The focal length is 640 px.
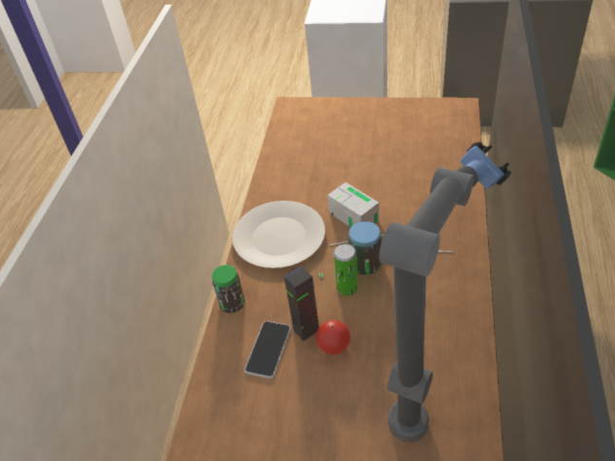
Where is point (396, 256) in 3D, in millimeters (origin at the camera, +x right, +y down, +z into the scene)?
(121, 36, 871)

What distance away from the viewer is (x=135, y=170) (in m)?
1.791

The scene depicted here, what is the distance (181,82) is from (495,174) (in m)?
1.194

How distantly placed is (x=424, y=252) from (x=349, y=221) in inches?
33.51

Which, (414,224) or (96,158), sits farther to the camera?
(96,158)

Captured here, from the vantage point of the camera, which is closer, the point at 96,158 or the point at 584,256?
the point at 96,158

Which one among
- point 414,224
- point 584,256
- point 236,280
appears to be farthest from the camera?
point 584,256

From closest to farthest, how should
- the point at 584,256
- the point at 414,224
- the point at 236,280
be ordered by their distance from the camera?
the point at 414,224 → the point at 236,280 → the point at 584,256

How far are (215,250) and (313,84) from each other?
2.926ft

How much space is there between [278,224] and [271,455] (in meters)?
0.655

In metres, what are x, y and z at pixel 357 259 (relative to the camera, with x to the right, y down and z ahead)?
(0.122, 0.071, 1.554)

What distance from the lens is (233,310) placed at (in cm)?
153.4

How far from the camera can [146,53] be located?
6.021ft

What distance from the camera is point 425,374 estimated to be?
1161 millimetres

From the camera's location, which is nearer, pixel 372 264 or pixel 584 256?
pixel 372 264

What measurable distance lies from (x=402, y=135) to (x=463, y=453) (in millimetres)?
1021

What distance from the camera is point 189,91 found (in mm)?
2195

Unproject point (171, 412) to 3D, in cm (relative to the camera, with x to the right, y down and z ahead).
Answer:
(-45.7, 61.1, 214.8)

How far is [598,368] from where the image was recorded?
0.899 meters

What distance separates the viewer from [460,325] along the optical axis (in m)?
1.465

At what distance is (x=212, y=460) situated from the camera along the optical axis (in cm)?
128.9

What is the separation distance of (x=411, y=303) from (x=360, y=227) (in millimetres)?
608

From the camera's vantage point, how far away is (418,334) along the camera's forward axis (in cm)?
102.4
